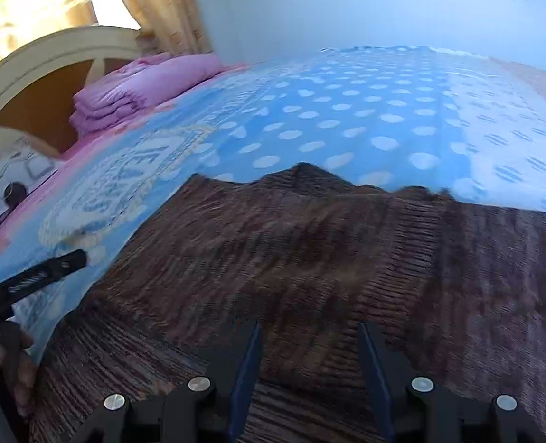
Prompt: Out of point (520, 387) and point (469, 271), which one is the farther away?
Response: point (469, 271)

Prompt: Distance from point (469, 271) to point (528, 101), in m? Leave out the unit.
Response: 0.506

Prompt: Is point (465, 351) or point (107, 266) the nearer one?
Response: point (465, 351)

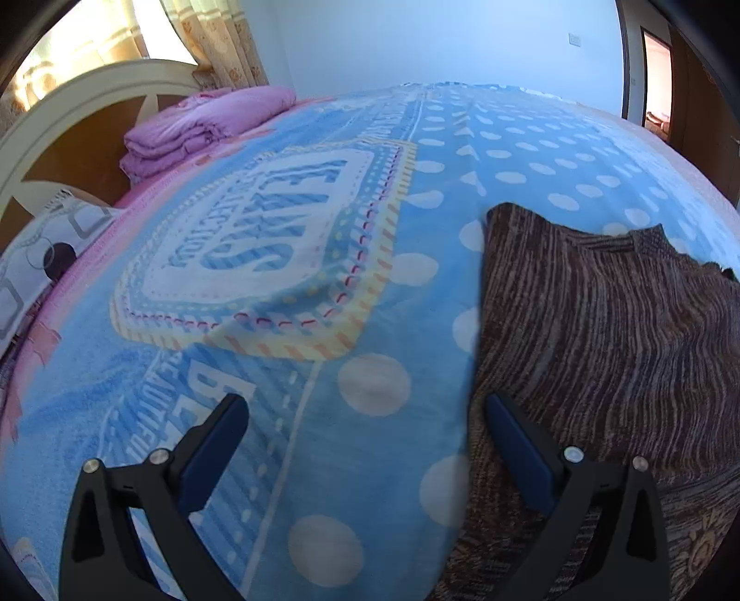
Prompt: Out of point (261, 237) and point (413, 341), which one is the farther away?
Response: point (261, 237)

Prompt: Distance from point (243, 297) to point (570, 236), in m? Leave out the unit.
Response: 0.218

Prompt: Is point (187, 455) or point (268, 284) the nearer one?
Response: point (187, 455)

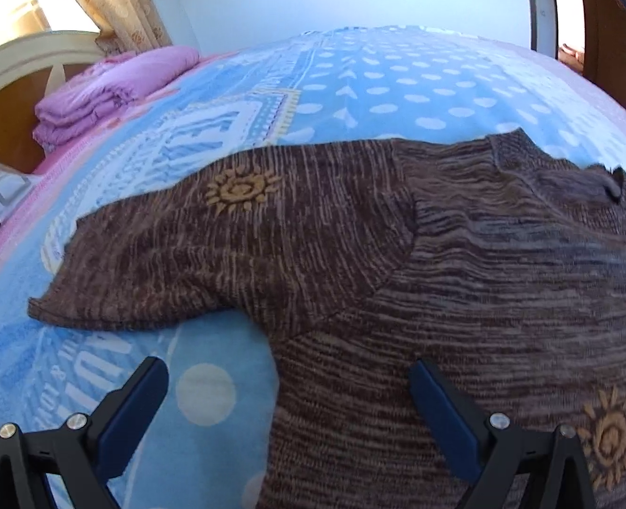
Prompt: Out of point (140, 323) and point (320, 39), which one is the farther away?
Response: point (320, 39)

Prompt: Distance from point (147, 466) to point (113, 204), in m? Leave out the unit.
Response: 0.232

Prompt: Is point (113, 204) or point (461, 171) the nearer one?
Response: point (461, 171)

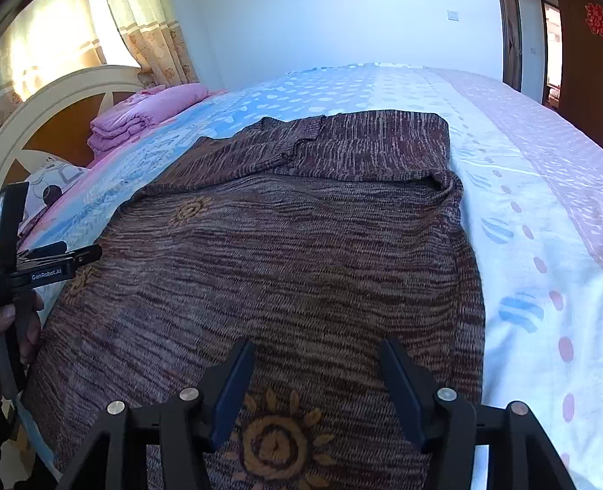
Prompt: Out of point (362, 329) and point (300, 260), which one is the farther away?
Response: point (300, 260)

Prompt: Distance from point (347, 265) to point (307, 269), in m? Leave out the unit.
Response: 0.024

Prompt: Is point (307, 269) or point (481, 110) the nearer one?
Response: point (307, 269)

